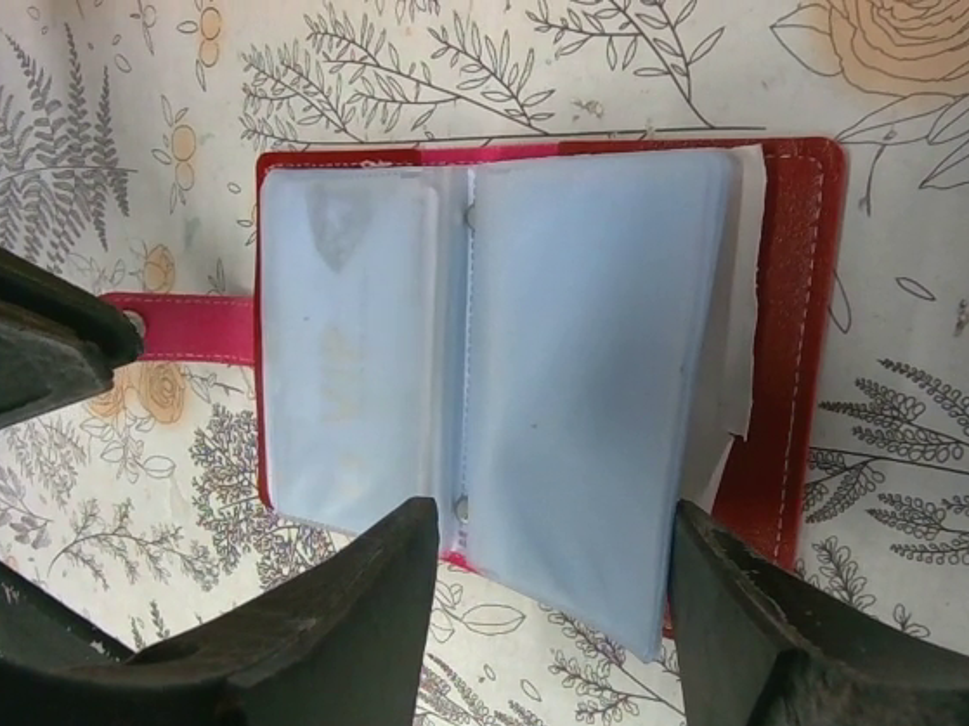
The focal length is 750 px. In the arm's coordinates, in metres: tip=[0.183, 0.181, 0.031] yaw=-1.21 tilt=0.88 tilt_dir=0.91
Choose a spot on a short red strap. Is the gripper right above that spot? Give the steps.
Short red strap: at (196, 328)
Where the gripper would land: (571, 506)
Error right in the image ≈ -0.124 m
Error up in the image ≈ 0.036 m
Image right, in the arm's axes = (cos(yaw), sin(yaw)) = (cos(-1.21), sin(-1.21)) = (0.353, -0.936)
Image up, in the arm's axes = (-sin(yaw), cos(yaw)) = (0.936, 0.353)
Move = error right × image right + error up × image up = -0.124 × (0.353, -0.936) + 0.036 × (0.936, 0.353) = (-0.010, 0.129) m
Target = tip + move = (0.183, 0.181) + (-0.010, 0.129) = (0.173, 0.310) m
Distance to move = √((-0.010)² + 0.129²) = 0.129 m
Lined up (within 0.02 m)? 0.129 ≥ 0.02, so no
